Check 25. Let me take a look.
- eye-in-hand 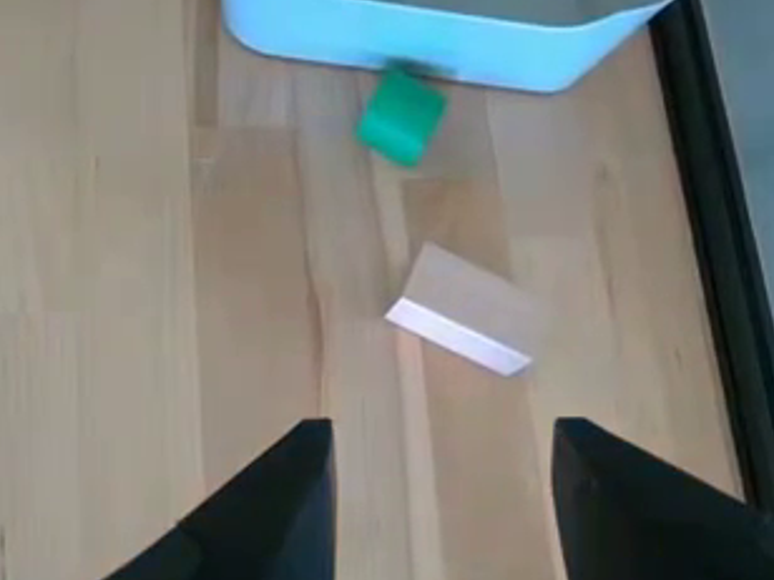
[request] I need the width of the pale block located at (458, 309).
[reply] Just about 3.8 cm.
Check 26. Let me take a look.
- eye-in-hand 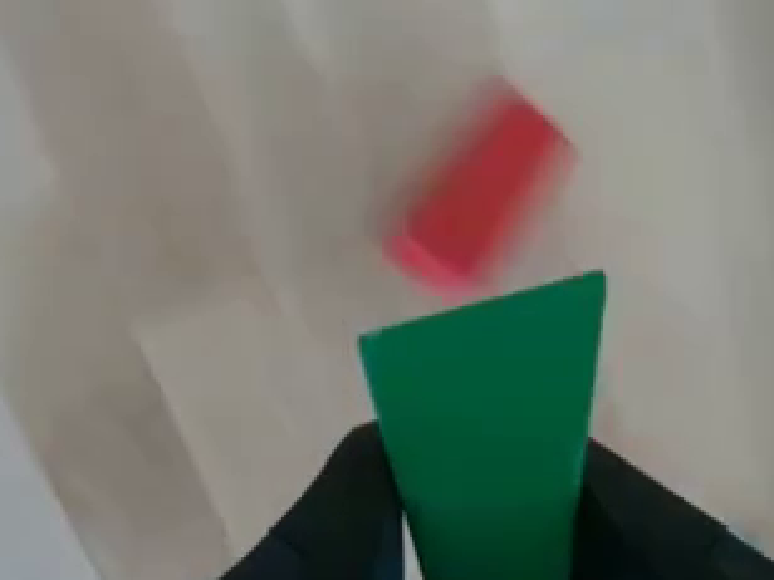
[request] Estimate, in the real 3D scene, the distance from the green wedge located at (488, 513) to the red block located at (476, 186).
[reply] roughly 18.4 cm
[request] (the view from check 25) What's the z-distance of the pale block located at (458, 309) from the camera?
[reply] I'd estimate 33.3 cm.
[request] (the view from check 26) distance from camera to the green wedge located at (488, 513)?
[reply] Its depth is about 8.4 cm.
